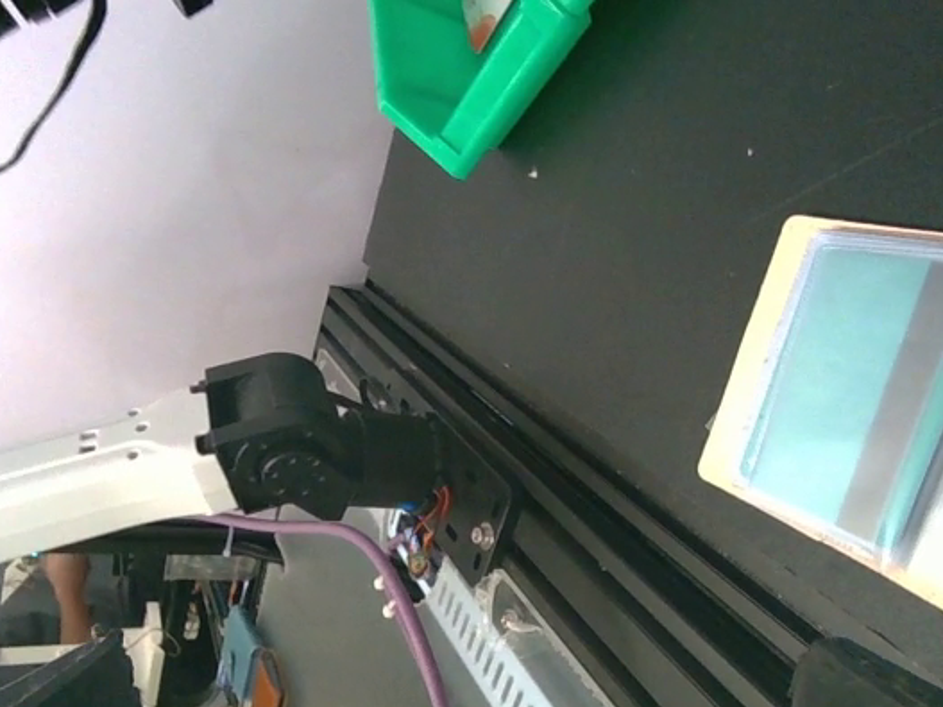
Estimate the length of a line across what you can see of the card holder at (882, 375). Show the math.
Physical span ≈ 10.8 cm
Edge pixels: (861, 563), (899, 229)
Apparent span = sqrt((899 - 861)^2 + (563 - 229)^2) = 336 px
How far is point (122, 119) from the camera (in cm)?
58.1
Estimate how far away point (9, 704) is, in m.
0.072
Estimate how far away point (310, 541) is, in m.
0.695
